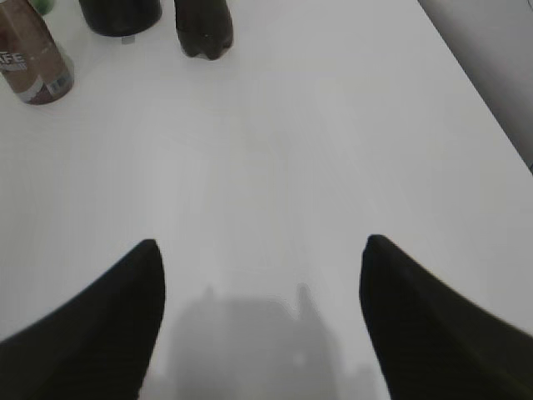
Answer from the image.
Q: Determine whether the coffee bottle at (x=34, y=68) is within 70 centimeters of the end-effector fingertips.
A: Yes.
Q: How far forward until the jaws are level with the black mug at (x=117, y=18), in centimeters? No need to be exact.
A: About 37 centimeters.
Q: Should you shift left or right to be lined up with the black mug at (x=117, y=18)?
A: Left.
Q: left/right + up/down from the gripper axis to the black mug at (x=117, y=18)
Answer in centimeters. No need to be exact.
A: Left by 15 centimeters; up by 5 centimeters.
